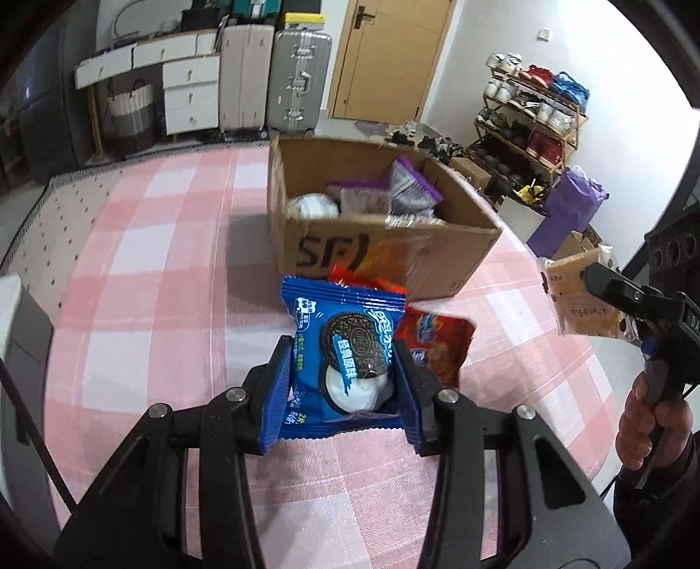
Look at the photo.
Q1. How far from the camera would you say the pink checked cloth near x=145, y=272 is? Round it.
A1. around 23cm

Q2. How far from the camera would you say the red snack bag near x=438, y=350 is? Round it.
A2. around 21cm

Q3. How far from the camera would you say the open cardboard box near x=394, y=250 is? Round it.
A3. around 20cm

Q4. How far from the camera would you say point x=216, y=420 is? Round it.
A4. around 6cm

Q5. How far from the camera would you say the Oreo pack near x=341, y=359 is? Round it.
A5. around 11cm

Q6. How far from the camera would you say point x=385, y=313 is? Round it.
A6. around 12cm

